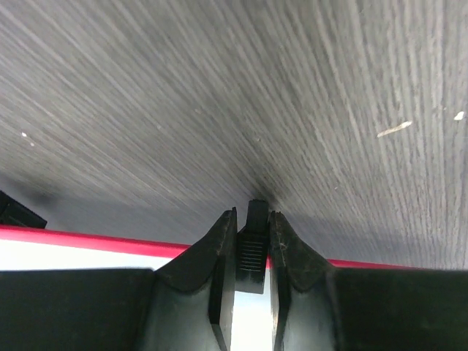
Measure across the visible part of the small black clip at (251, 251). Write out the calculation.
True span ≈ 4.0 cm
Opposite edges: (250, 292), (254, 199)
Apparent span = √((254 − 250)² + (292 − 199)²) = 93 px
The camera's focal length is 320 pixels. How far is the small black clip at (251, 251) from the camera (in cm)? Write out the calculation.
Distance = focal length × true span / apparent span = 320 × 4.0 / 93 = 13.8 cm
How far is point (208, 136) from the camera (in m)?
0.12
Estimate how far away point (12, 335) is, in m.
0.03
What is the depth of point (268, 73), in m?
0.09
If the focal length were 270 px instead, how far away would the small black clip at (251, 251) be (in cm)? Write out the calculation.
Distance = focal length × true span / apparent span = 270 × 4.0 / 93 = 11.6 cm
